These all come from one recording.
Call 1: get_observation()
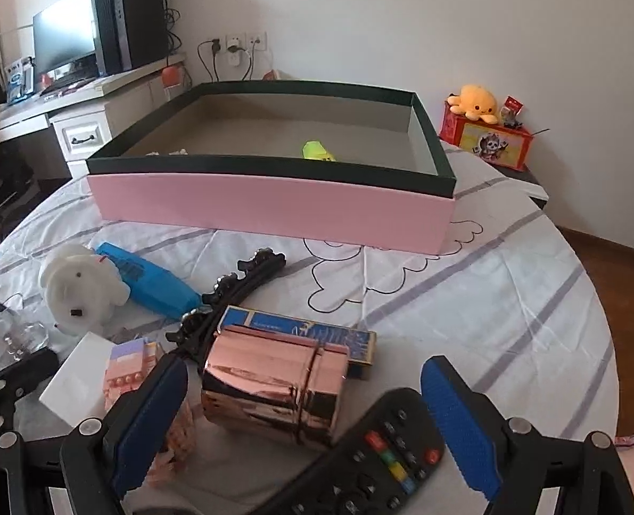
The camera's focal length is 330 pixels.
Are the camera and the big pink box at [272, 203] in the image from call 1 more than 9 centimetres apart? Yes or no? Yes.
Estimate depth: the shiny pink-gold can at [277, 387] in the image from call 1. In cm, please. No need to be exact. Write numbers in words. Eleven centimetres.
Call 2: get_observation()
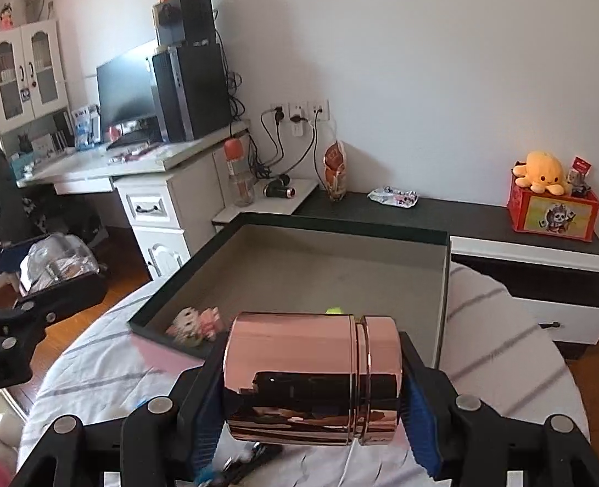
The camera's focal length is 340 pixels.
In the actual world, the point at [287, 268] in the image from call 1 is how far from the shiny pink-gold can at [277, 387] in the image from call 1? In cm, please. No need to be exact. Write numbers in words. Eleven centimetres.
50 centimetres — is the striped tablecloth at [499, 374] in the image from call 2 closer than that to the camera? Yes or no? Yes.
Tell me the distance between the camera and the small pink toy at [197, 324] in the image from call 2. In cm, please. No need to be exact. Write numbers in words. Thirty-three centimetres.
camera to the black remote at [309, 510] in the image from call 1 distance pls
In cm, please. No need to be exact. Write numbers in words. Nine centimetres.
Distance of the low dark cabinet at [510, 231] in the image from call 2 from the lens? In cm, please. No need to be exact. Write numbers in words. One hundred centimetres.
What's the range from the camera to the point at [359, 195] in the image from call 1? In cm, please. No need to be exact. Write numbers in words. Twenty centimetres.
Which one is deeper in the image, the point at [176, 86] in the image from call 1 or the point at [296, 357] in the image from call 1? The point at [176, 86] in the image from call 1.
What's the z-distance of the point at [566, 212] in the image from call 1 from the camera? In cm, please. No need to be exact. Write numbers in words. One hundred thirty-five centimetres.
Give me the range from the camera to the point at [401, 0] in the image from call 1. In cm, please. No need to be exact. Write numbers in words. Ninety-one centimetres.
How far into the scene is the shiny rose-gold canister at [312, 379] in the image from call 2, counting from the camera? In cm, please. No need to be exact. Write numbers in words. Nine centimetres.
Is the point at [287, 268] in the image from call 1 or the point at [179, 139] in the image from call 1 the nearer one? The point at [287, 268] in the image from call 1.
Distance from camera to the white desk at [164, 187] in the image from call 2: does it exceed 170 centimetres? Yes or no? No.
